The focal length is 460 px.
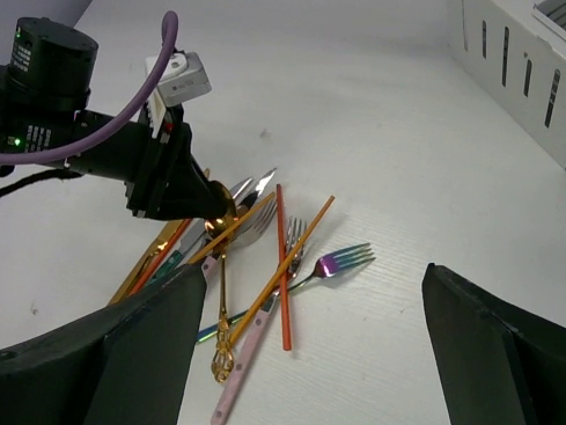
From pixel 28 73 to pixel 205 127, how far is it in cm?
28.0

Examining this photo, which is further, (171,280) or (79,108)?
(79,108)

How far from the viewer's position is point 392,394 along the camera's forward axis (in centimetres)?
38.9

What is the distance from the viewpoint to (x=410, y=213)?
1.485 feet

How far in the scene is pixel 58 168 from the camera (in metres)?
0.43

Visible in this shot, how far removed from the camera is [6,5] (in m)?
0.76

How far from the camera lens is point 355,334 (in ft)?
1.38

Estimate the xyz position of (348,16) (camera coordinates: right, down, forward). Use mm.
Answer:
(88, -261, 601)

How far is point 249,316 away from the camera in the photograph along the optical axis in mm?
456

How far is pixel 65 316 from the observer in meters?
0.56

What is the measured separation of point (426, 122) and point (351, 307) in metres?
0.22

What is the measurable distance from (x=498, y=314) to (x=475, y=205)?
368 mm

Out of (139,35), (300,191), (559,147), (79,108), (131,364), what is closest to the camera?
(131,364)

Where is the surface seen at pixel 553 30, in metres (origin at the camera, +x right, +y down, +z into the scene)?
(0.207, -0.139, 0.333)

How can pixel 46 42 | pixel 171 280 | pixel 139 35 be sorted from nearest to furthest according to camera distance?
pixel 171 280 → pixel 46 42 → pixel 139 35

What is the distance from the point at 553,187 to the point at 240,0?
0.52m

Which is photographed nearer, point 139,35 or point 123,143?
point 123,143

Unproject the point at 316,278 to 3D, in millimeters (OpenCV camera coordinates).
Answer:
(34, 66, 459)

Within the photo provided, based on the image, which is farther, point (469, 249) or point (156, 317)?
point (469, 249)

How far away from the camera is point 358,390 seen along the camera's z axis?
40.0 cm

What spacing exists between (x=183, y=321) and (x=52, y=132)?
291 mm

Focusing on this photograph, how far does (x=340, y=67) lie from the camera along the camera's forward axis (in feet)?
1.86

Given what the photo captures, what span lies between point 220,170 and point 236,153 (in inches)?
1.15
